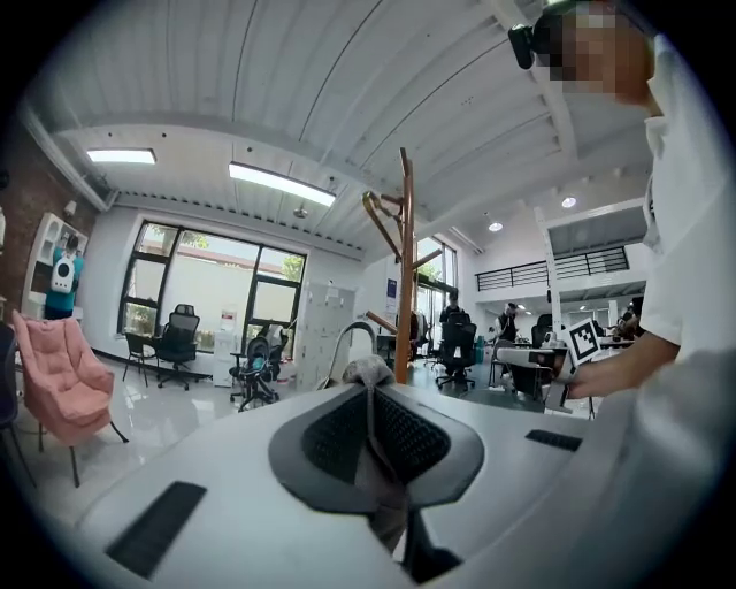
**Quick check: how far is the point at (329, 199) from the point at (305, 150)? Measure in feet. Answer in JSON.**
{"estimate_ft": 2}

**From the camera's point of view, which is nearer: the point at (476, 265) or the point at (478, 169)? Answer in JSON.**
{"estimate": "point at (478, 169)"}

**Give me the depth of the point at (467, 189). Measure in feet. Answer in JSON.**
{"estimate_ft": 6}

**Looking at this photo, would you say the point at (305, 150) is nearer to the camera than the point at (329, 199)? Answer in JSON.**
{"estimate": true}

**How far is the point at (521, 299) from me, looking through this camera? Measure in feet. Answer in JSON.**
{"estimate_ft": 19}

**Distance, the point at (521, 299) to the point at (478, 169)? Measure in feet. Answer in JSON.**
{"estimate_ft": 22}

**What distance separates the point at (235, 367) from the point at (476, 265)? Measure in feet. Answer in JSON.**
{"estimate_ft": 30}

